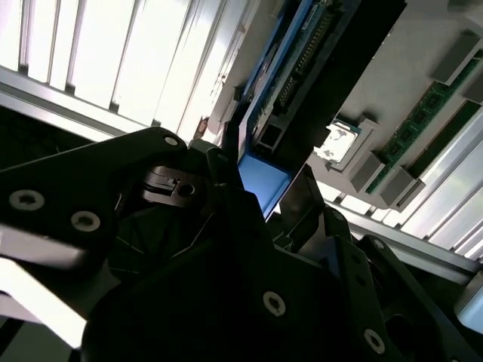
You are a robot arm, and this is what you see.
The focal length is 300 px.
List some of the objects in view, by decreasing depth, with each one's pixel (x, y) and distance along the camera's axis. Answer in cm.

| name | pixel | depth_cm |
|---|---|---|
| white labeled computer chip | [341, 137] | 25.9 |
| green RAM stick | [469, 108] | 24.9 |
| green RAM stick | [438, 93] | 23.7 |

